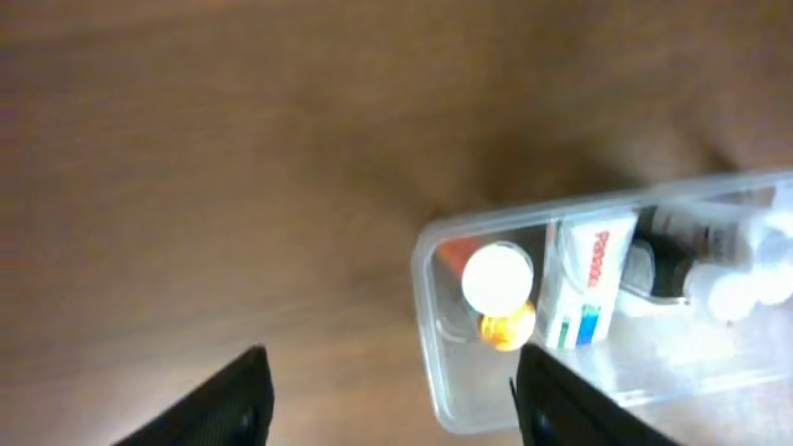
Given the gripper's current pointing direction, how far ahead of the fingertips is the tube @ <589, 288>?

16.8 centimeters forward.

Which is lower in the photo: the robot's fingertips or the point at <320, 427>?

The point at <320, 427> is lower in the photo.

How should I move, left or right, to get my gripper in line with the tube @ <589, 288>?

Right, I think.

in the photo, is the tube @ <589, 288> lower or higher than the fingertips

In the photo, the tube @ <589, 288> appears higher than the fingertips.

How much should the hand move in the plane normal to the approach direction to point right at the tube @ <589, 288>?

It's 13.8 centimeters right and 9.6 centimeters down in the gripper's frame.

